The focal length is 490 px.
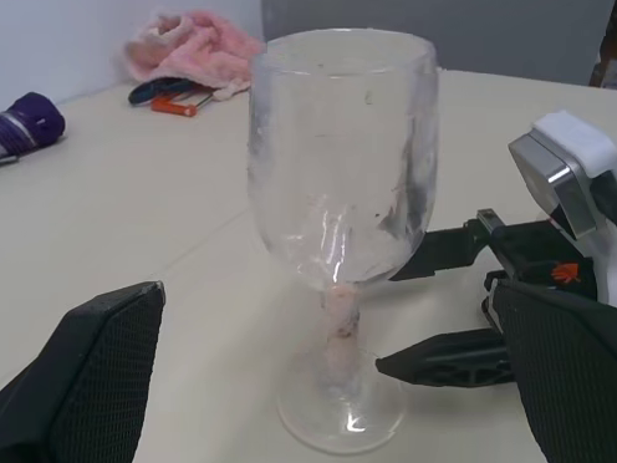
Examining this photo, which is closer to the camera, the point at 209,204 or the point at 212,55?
the point at 209,204

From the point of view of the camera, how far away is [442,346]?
8.53 inches

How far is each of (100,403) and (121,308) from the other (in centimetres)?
1.7

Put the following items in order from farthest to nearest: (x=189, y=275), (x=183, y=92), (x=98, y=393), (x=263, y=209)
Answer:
(x=183, y=92) > (x=189, y=275) > (x=263, y=209) > (x=98, y=393)

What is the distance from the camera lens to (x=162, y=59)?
2.218 ft

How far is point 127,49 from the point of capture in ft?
2.283

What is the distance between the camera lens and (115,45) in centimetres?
71.4

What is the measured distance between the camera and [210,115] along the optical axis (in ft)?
1.999

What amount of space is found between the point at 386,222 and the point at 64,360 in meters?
0.114

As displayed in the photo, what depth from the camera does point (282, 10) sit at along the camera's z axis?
946 mm

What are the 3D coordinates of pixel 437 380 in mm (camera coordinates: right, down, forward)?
(57, 66, 218)

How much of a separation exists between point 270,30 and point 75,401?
3.326 feet

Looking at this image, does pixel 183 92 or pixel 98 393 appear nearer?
pixel 98 393

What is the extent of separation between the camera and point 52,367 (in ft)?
0.209

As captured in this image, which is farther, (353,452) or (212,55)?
(212,55)

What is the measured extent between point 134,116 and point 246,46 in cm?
19.1

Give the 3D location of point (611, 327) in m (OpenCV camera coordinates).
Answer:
(0.045, 0.014, 0.073)

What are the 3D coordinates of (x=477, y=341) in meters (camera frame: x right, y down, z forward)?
(0.074, 0.048, 0.216)

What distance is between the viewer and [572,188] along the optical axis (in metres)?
0.190

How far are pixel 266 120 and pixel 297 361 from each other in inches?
6.44

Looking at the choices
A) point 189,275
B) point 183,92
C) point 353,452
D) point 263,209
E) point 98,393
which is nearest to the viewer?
point 98,393

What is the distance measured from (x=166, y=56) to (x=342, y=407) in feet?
1.887

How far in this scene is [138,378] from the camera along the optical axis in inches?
3.34
